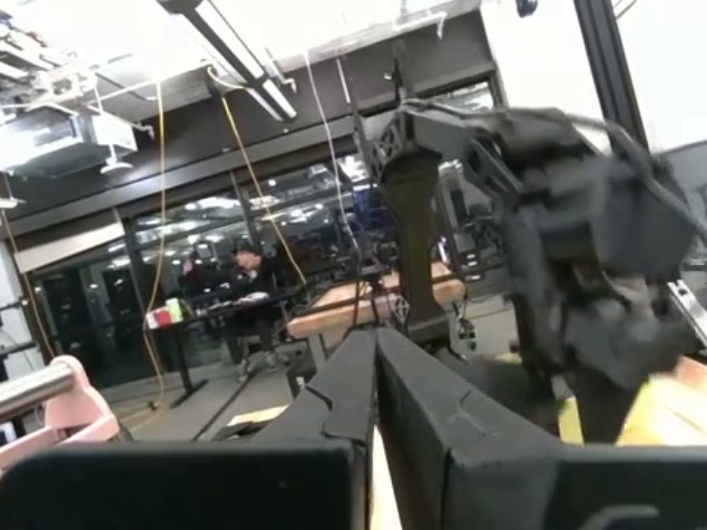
* **which nearer the spot at pixel x=245, y=482 vs the spot at pixel x=150, y=267:** The spot at pixel x=245, y=482.
* **the spot at pixel x=410, y=251 distance from the spot at pixel x=607, y=337:** 34.7 centimetres.
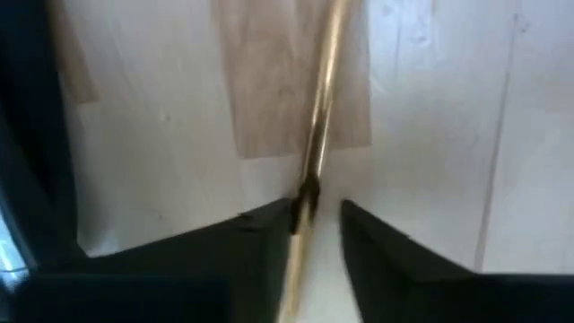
* **the spot at pixel x=379, y=265 distance from the spot at pixel x=261, y=167:** 4.0 centimetres.
